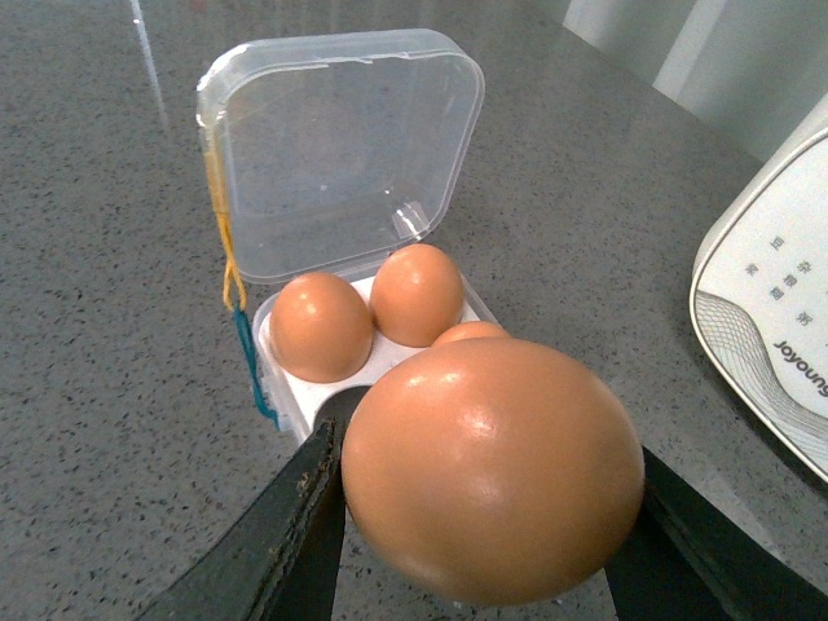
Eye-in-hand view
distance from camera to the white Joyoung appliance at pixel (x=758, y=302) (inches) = 9.1
